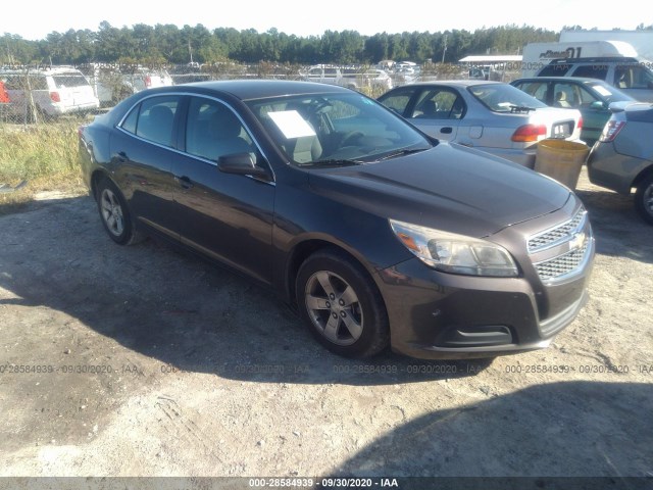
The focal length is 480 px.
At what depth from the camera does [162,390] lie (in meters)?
2.92

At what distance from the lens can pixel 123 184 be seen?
179 inches

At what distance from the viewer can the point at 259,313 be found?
3730 millimetres

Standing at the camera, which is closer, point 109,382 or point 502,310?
point 502,310

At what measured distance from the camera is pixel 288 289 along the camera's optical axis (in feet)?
10.8

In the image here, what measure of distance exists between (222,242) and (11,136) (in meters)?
8.08

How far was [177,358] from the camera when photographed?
10.5 ft

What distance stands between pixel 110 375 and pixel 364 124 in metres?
2.64

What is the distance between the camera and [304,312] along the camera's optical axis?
324 cm

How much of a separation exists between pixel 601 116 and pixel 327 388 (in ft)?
26.3

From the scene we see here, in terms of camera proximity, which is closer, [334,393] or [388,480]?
[388,480]

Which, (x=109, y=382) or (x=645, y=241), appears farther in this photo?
(x=645, y=241)

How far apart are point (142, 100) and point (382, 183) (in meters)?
2.77

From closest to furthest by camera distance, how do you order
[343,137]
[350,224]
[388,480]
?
[388,480]
[350,224]
[343,137]

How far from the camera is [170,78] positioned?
18.6 m

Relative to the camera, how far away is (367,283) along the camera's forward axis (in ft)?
9.05

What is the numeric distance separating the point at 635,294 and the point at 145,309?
13.0 feet

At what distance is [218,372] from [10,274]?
2.80 m

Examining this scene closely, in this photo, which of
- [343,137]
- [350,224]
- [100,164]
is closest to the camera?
[350,224]

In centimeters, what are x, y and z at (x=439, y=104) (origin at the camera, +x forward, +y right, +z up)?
(692, 163, 203)

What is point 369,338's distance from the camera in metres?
2.88

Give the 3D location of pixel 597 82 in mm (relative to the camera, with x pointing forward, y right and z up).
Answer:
(8969, 5083, 3053)

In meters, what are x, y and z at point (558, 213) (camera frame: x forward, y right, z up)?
(2.85, 1.39, 0.19)
